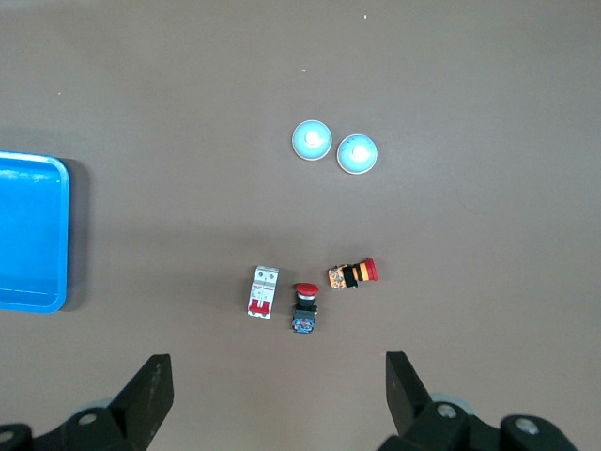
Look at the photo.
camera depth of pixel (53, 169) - 0.60 meters
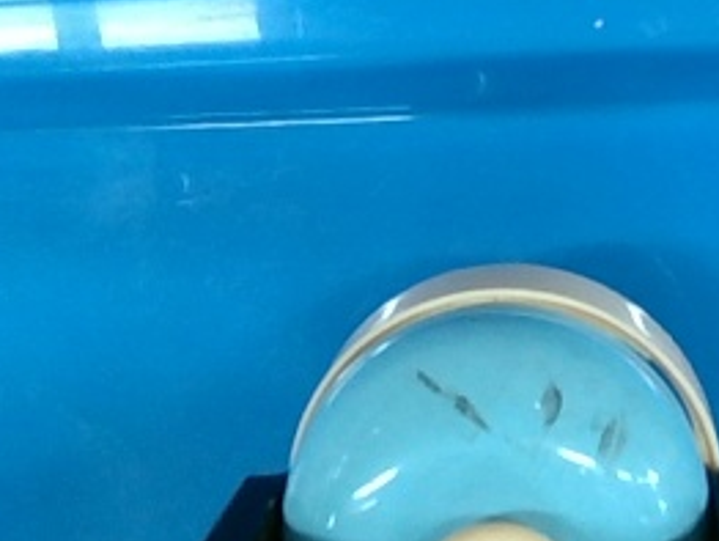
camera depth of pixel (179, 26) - 0.16 meters
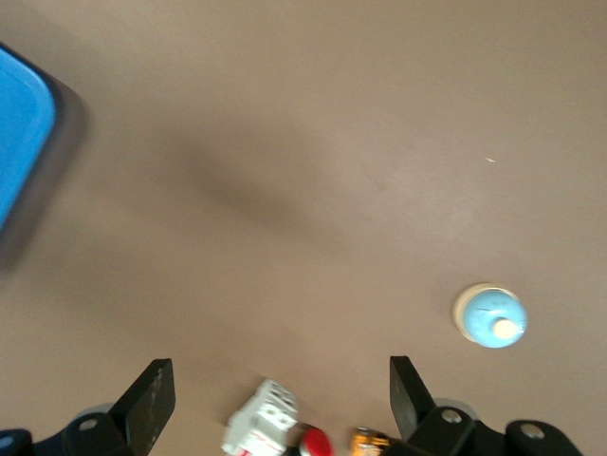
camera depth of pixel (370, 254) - 0.38 meters
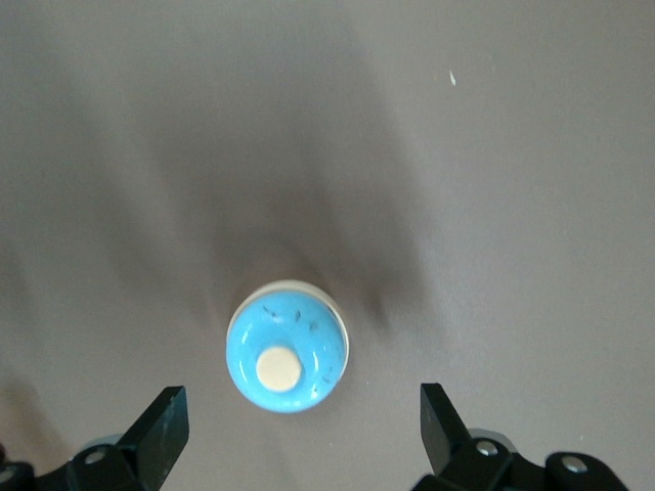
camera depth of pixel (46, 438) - 0.23 meters
